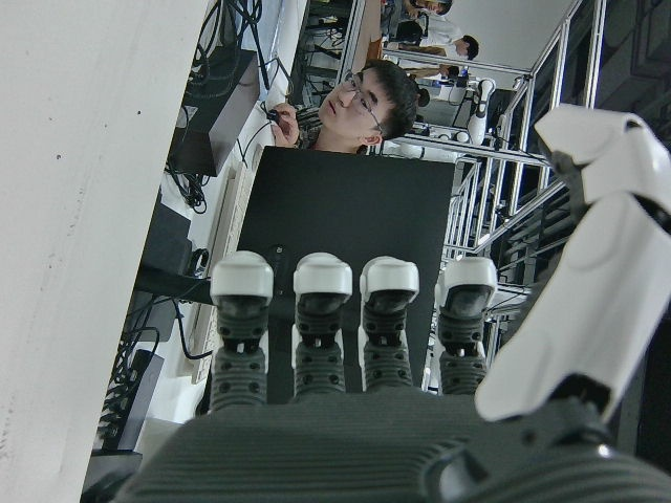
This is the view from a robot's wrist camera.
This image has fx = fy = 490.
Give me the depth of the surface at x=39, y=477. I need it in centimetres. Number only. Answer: 40.4
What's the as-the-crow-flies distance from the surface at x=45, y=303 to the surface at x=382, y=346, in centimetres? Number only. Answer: 30.6
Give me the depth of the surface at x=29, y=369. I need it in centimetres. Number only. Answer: 37.2
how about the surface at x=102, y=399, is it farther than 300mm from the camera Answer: Yes.
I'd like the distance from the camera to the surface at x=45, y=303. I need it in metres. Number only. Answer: 0.378
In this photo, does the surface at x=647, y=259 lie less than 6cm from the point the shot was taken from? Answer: No.
